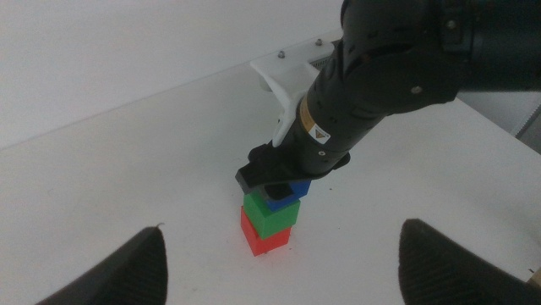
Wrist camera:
* **lateral correction for the green cube near [269, 221]:** 0.6 cm to the left
* **remaining TCP advance to the green cube near [269, 221]:** 28.4 cm
